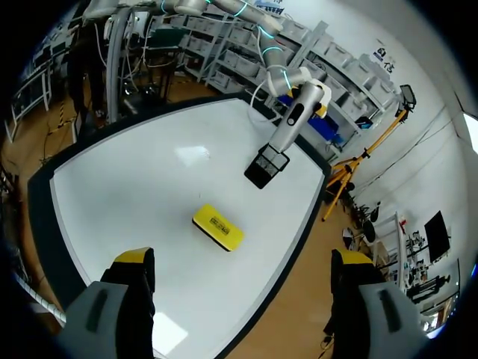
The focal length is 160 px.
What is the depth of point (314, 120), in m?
1.645
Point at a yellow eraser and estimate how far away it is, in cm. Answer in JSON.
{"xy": [210, 221], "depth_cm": 31.2}
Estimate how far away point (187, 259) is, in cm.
27.1
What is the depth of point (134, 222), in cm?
25.9
